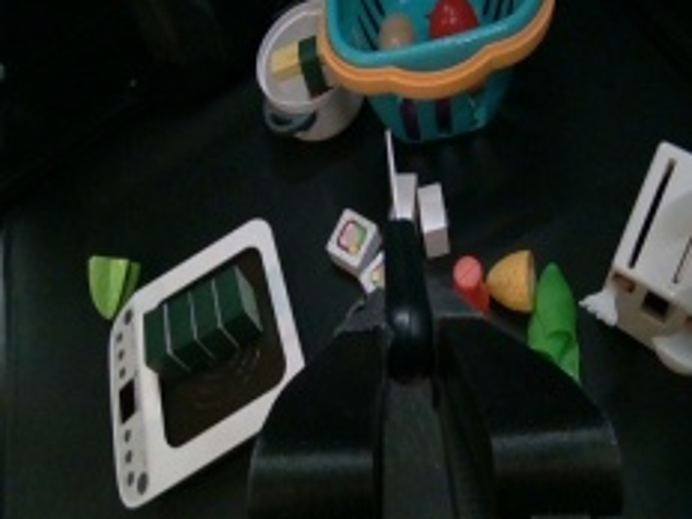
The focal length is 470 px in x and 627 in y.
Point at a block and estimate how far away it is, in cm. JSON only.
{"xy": [356, 240], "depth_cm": 42.0}
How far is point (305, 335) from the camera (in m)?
0.413
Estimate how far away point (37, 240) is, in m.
0.547
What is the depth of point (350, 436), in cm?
7.8
